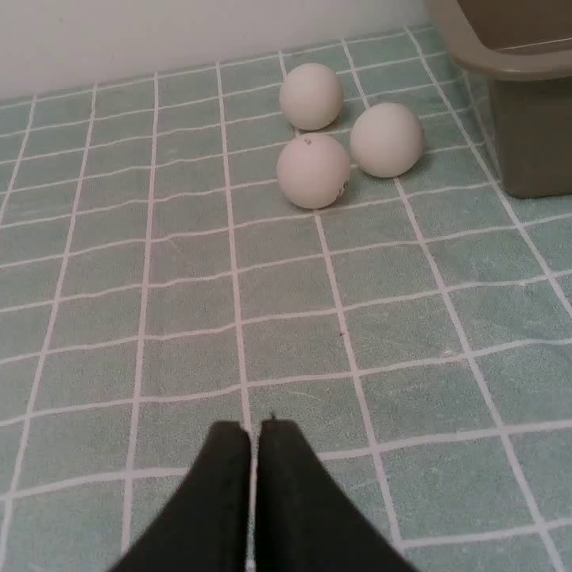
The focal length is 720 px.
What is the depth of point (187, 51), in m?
0.553
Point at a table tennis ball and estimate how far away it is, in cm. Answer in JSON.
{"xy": [388, 136], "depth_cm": 38.2}
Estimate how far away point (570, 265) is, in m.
0.326
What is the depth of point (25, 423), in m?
0.308
